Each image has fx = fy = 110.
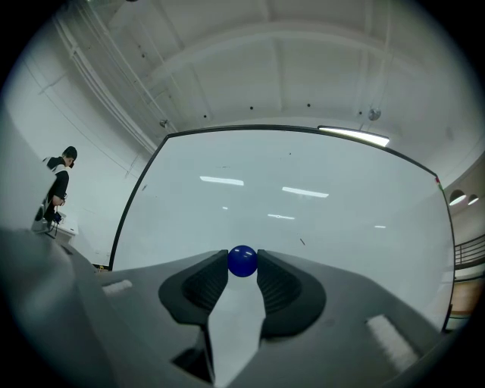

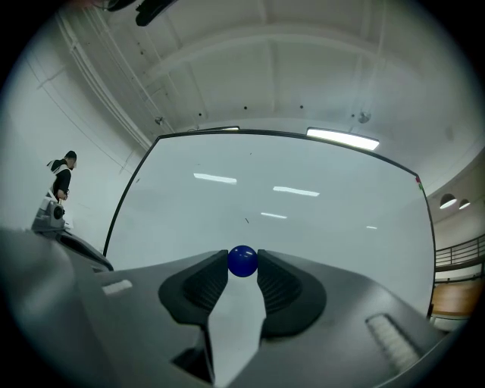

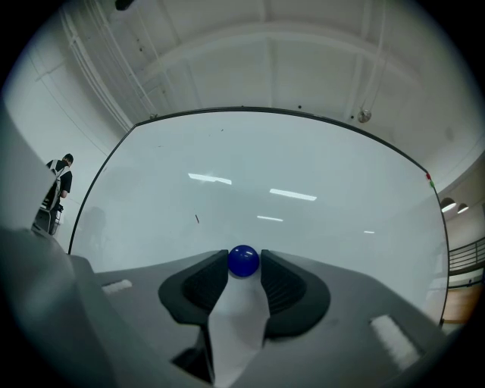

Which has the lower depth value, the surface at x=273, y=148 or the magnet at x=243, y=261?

the magnet at x=243, y=261

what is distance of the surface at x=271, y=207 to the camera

approx. 124 mm

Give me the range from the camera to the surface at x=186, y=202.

approx. 135 mm

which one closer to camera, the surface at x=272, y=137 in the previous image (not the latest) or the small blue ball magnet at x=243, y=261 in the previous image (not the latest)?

the small blue ball magnet at x=243, y=261 in the previous image (not the latest)

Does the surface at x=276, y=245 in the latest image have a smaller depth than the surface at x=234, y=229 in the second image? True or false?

true

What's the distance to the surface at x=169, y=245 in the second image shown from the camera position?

approx. 200 mm

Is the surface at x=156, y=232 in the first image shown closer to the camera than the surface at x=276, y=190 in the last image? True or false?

false

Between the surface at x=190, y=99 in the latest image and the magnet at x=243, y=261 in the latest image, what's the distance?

approx. 2976 mm

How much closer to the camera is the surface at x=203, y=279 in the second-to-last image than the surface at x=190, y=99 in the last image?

1868 mm

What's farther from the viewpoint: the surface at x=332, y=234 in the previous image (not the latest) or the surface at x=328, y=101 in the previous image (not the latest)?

the surface at x=328, y=101 in the previous image (not the latest)

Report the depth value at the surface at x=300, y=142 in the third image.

approx. 168 mm

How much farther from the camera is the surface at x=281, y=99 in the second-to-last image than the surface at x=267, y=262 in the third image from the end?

1642 mm

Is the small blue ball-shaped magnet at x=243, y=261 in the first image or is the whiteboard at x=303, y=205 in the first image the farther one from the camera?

the whiteboard

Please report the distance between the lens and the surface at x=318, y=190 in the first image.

approx. 174 mm

